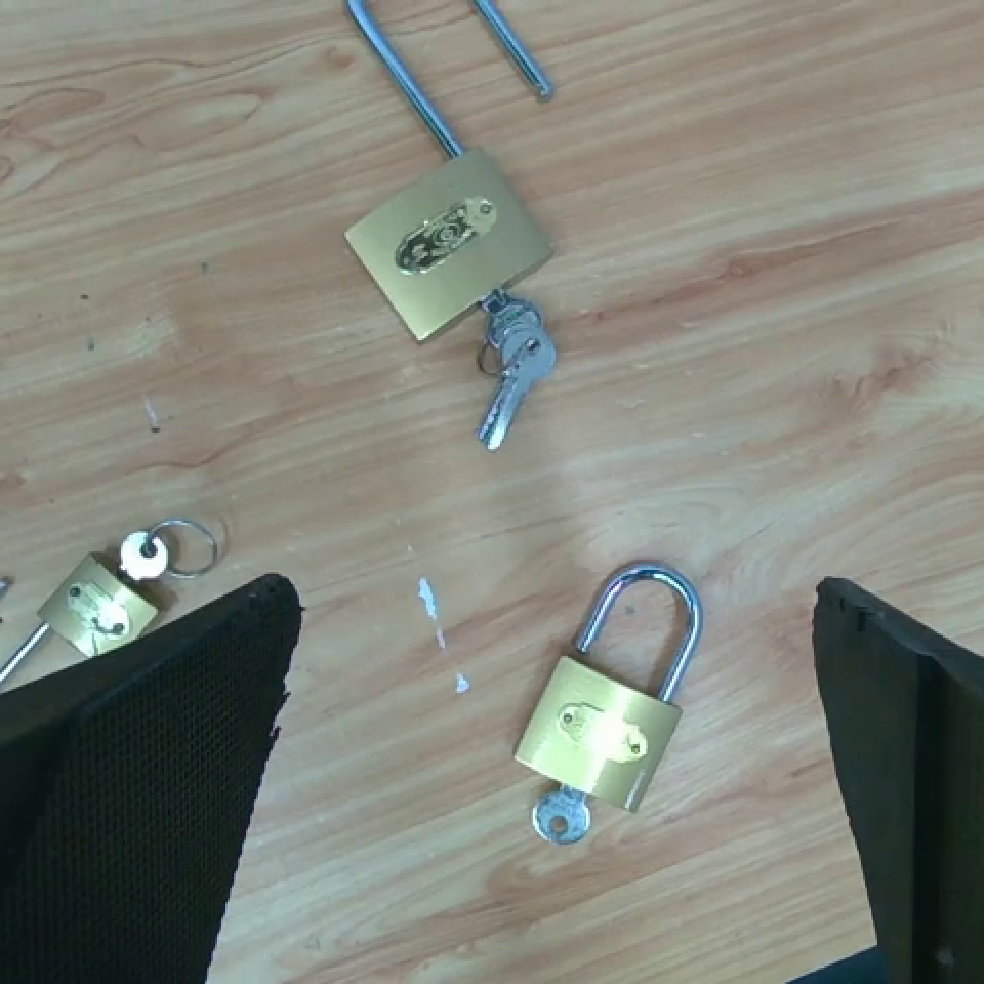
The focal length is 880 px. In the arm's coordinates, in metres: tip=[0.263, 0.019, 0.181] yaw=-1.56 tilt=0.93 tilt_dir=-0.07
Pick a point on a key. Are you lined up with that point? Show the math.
Key: at (529, 349)
Where the gripper would land, going straight down: (523, 571)
Offset right in the image ≈ 0.002 m
Offset up in the image ≈ 0.077 m
Image right, in the arm's axes = (cos(yaw), sin(yaw)) = (cos(-1.56), sin(-1.56)) = (0.011, -1.000)
Image up, in the arm's axes = (-sin(yaw), cos(yaw)) = (1.000, 0.011)
Move = offset right · image right + offset up · image up = 0.002 · (0.011, -1.000) + 0.077 · (1.000, 0.011) = (0.077, -0.001) m
Goal = tip + move = (0.263, 0.019) + (0.077, -0.001) = (0.340, 0.018) m
Length of the move = √(0.077² + (-0.001)²) = 0.077 m
Lined up (within 0.02 m)? 0.077 ≥ 0.02, so no
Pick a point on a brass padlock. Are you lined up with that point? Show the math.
Brass padlock: at (595, 739)
Where the gripper would land, going straight down: (523, 571)
Offset right in the image ≈ 0.024 m
Offset up in the image ≈ -0.057 m
Image right, in the arm's axes = (cos(yaw), sin(yaw)) = (cos(-1.56), sin(-1.56)) = (0.011, -1.000)
Image up, in the arm's axes = (-sin(yaw), cos(yaw)) = (1.000, 0.011)
Move = offset right · image right + offset up · image up = 0.024 · (0.011, -1.000) + (-0.057) · (1.000, 0.011) = (-0.057, -0.025) m
Goal = tip + move = (0.263, 0.019) + (-0.057, -0.025) = (0.206, -0.006) m
Length of the move = √((-0.057)² + (-0.025)²) = 0.062 m
Lined up (within 0.02 m)? 0.062 ≥ 0.02, so no
